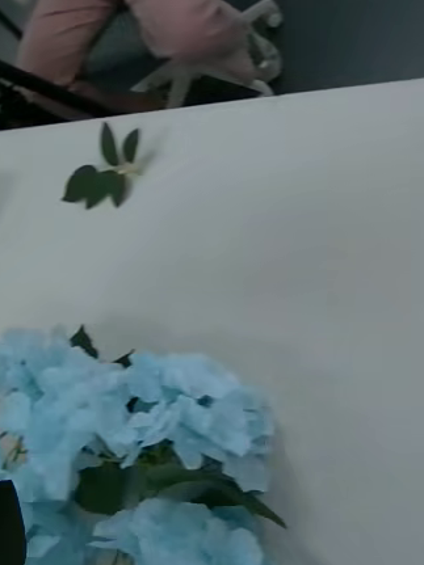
<question>Tell me if the spot at pixel (166, 126) is farther away than the blue flowers at (130, 434).
(a) No (b) Yes</question>
<answer>(b)</answer>
<question>Please determine whether the spot at pixel (307, 295) is closer to the camera than the spot at pixel (172, 210).
(a) No (b) Yes</question>
<answer>(b)</answer>
<question>how much deeper in the frame is the spot at pixel (185, 344) than the spot at pixel (416, 454)
(a) 14 centimeters (b) 6 centimeters (c) 9 centimeters (d) 20 centimeters</question>
<answer>(a)</answer>
